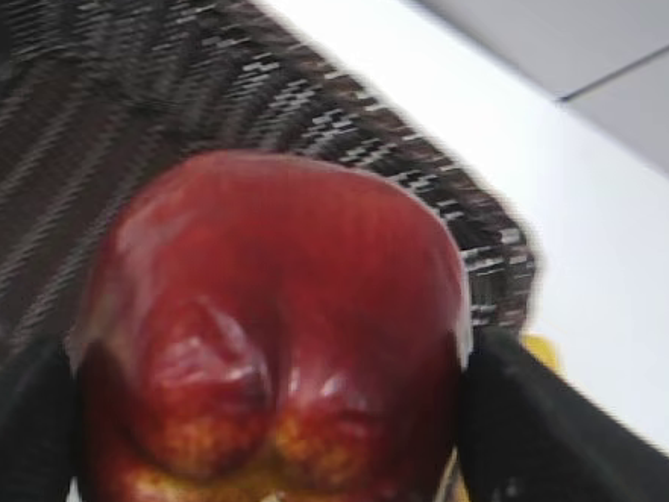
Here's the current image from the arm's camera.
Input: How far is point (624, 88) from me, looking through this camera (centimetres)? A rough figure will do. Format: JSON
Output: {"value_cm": 52}
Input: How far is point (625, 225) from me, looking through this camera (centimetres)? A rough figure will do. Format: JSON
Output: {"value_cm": 49}
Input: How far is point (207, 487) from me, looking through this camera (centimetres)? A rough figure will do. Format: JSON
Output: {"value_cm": 10}
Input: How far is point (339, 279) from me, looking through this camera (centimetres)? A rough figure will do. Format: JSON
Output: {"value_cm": 10}
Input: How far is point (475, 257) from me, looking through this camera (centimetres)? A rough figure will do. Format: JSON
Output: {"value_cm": 41}
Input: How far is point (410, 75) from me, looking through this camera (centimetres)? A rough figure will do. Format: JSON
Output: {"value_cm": 46}
